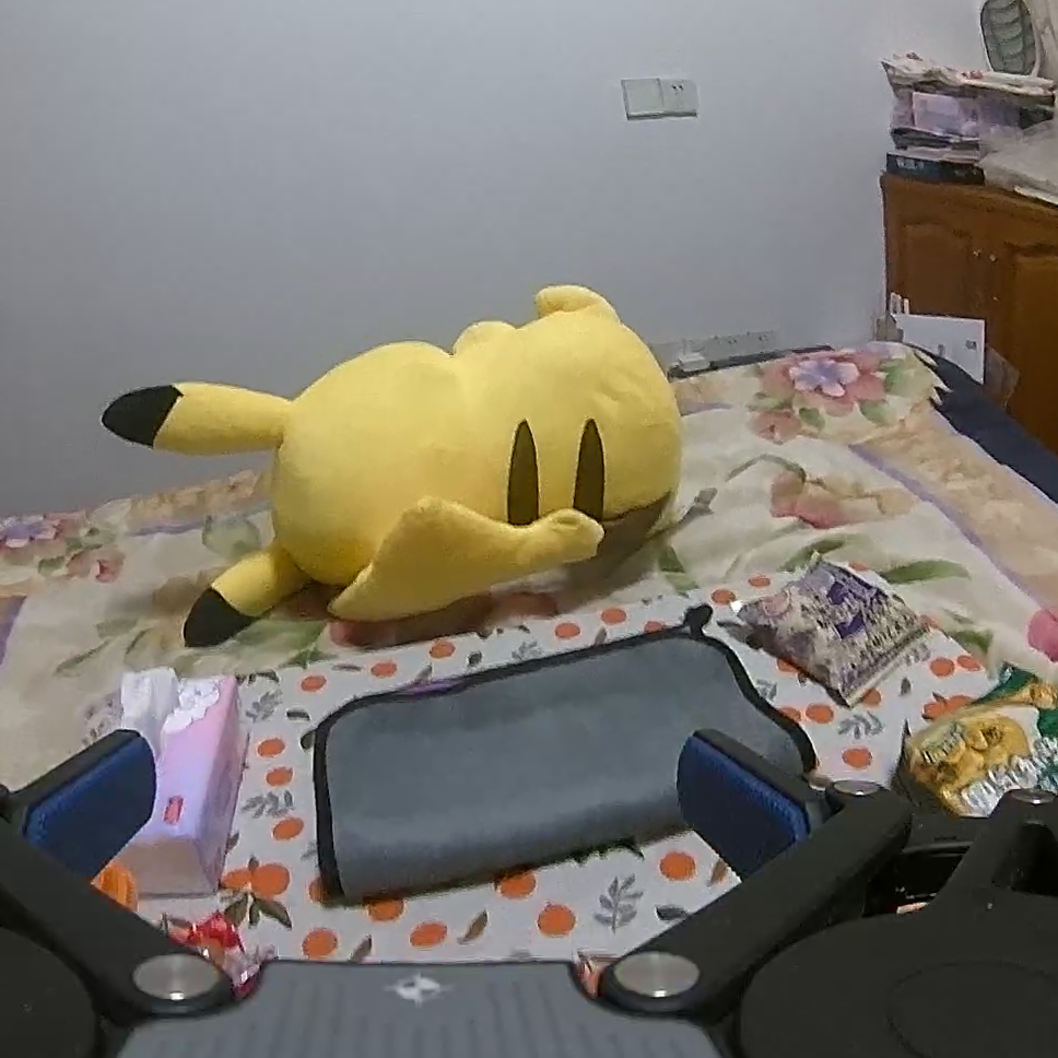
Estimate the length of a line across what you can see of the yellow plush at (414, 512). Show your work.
Real size: about 24.3 cm
Endpoints: (374, 349), (438, 608)
Size in pixels = sqrt((438 - 374)^2 + (608 - 349)^2) = 267 px
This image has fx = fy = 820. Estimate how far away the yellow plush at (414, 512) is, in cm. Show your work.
Distance from the camera = focal length * real size / size in pixels = 820 * 24.3 / 267 = 74.6 cm
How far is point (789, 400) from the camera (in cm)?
100.2
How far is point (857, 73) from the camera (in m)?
1.503
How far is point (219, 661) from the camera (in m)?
0.722
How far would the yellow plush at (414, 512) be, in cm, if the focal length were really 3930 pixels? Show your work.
Distance from the camera = focal length * real size / size in pixels = 3930 * 24.3 / 267 = 357.7 cm
